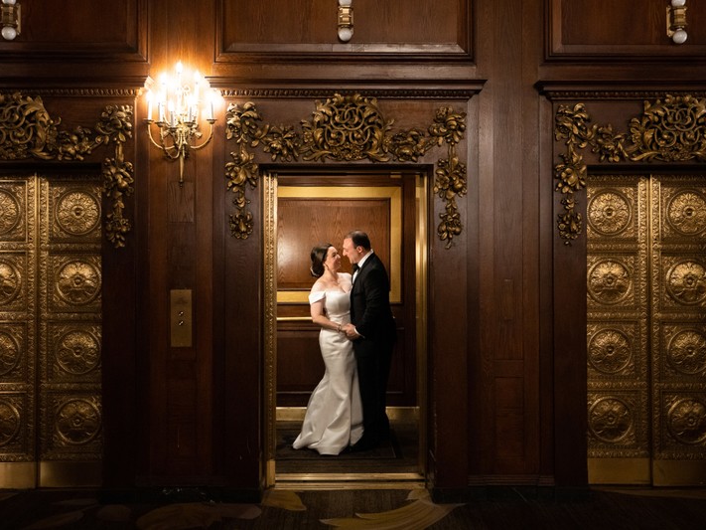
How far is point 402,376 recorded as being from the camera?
261 inches

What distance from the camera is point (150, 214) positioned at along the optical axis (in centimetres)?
427

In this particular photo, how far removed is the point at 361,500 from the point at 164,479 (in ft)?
4.52

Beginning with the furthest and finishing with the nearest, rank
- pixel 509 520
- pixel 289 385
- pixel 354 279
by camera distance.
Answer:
1. pixel 289 385
2. pixel 354 279
3. pixel 509 520

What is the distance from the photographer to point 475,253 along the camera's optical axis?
4.32 m

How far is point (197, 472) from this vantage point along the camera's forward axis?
4285 mm

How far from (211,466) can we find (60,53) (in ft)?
9.99

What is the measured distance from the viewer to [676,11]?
168 inches

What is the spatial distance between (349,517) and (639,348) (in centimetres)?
246

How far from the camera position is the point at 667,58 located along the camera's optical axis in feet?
14.1

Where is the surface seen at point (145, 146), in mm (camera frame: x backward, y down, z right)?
(-4279, -823, -1446)

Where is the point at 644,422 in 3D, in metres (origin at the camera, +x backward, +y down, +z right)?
(-4.59, 1.17, 2.17)

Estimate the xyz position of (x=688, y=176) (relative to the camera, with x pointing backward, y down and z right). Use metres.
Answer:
(-4.56, -0.65, 2.47)

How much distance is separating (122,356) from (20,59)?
2.17m

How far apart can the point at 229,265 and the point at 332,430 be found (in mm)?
1895

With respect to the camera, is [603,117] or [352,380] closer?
[603,117]

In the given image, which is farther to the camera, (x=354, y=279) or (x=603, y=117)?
(x=354, y=279)

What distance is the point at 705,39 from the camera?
4346mm

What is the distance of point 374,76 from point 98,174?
2.11 m

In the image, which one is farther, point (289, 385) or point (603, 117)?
point (289, 385)

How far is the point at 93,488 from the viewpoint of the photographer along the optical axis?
14.7 feet

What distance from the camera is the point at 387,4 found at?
14.2 ft

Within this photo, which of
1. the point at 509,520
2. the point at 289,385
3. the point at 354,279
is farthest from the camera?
the point at 289,385
